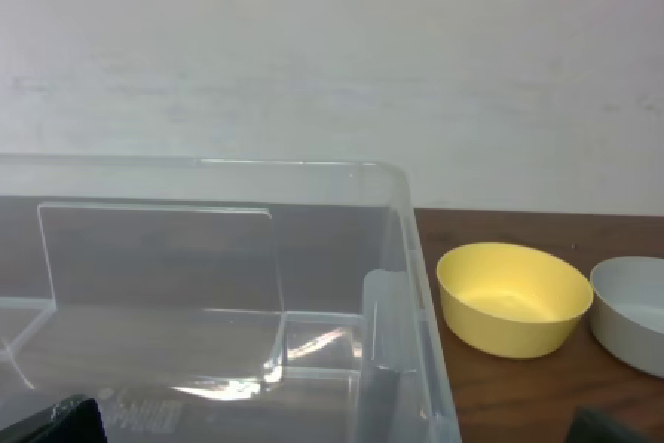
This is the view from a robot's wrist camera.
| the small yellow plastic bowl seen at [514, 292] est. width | 4.6 inches |
